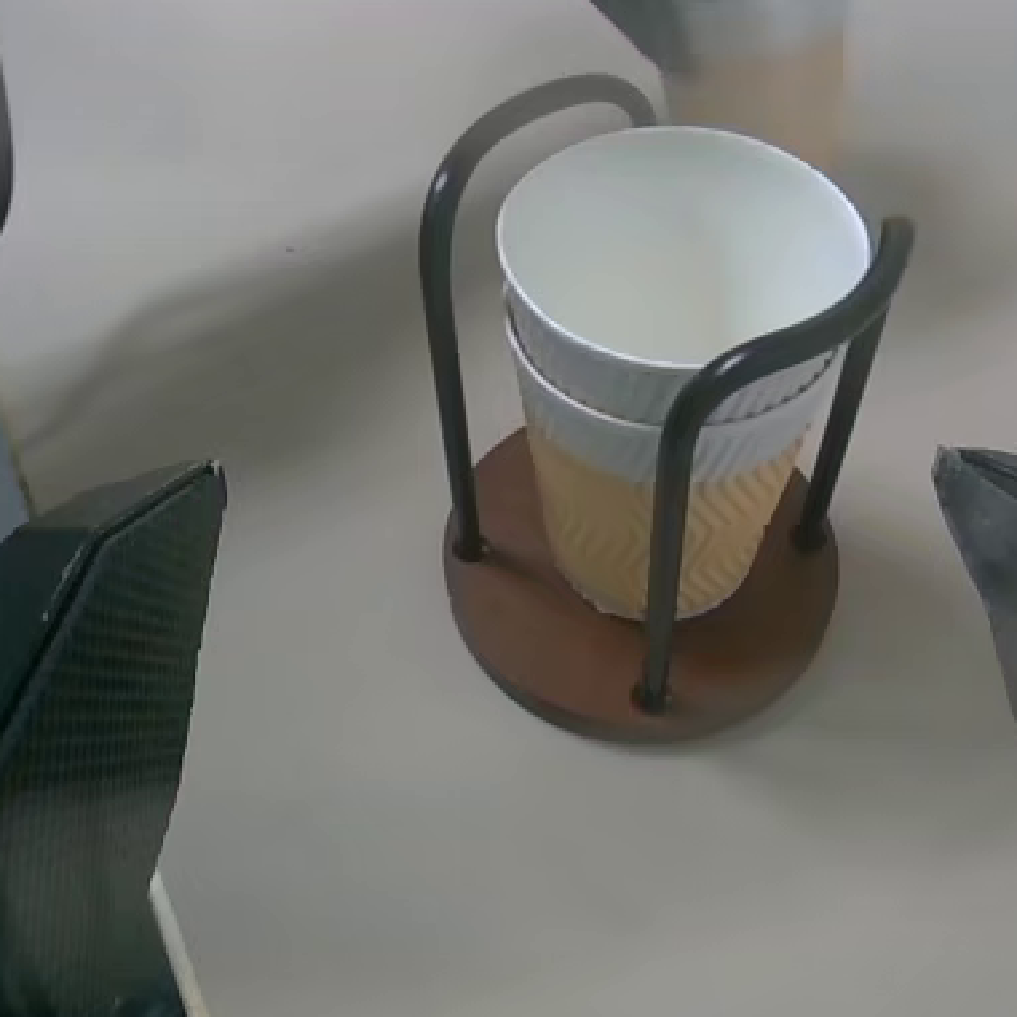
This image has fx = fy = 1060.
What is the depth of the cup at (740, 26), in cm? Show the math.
Real size: about 5.4 cm
Edges: (680, 18), (844, 41)
Apparent size = sqrt((844 - 680)^2 + (41 - 18)^2) = 166 px
Depth = focal length * real size / apparent size = 1060 * 5.4 / 166 = 34.5 cm
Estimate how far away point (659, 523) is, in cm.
20.6
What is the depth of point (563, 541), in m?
0.257
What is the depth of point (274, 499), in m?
0.312
